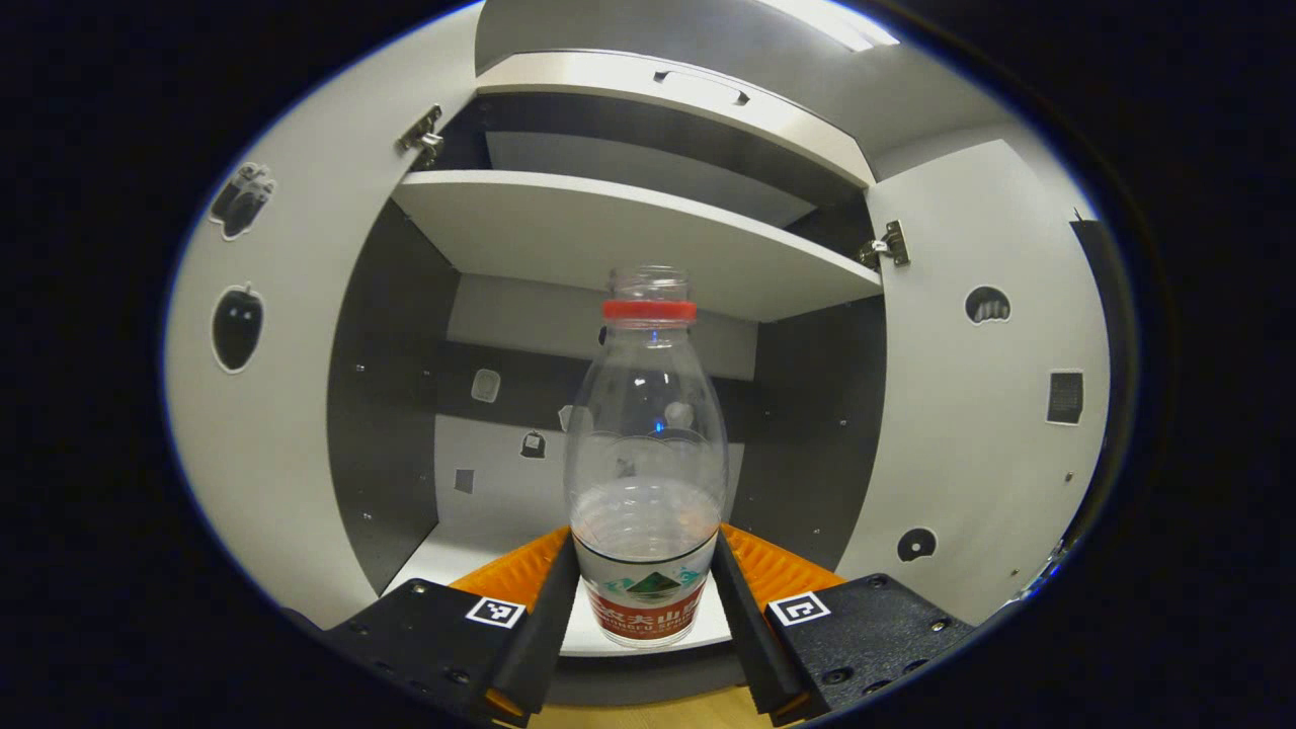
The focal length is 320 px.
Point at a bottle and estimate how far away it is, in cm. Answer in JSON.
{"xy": [648, 476], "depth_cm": 8.7}
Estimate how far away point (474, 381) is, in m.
0.399
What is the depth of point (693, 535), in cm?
9.0
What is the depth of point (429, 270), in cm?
28.5
